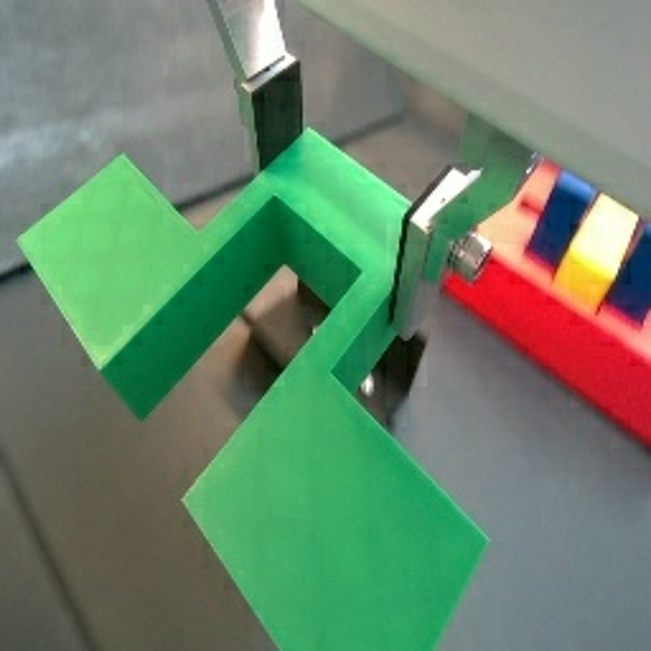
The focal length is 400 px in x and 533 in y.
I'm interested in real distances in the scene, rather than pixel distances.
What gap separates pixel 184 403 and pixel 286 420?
0.601 ft

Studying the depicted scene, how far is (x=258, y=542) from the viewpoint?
0.10 m

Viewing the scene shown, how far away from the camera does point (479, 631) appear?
0.725 ft

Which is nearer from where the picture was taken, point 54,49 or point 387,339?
point 387,339

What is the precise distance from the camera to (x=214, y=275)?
0.15m

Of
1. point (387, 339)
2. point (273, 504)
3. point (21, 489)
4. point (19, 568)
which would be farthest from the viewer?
point (21, 489)

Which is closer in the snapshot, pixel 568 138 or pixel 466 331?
pixel 568 138

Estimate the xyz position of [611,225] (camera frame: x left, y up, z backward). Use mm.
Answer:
(-271, 69, -363)

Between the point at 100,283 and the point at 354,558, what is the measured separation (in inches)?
4.40

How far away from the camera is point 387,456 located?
110 millimetres

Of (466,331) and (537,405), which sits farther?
(466,331)

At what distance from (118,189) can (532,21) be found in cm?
15.4

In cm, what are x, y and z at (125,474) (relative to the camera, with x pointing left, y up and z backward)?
(11.7, -6.8, -24.0)

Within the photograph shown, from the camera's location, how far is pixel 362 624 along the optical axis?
93mm

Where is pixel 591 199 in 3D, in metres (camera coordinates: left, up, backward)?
(-0.224, 0.077, -0.323)

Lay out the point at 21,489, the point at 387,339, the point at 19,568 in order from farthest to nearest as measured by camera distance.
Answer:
the point at 21,489
the point at 19,568
the point at 387,339

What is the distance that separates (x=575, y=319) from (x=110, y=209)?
1.128 ft

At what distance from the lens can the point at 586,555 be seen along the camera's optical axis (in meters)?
0.26

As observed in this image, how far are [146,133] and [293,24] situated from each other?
26.0 cm

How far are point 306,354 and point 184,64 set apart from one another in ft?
1.30

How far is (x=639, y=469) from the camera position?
1.018 ft

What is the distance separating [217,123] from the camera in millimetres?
442

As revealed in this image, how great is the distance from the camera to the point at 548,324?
34.4 centimetres
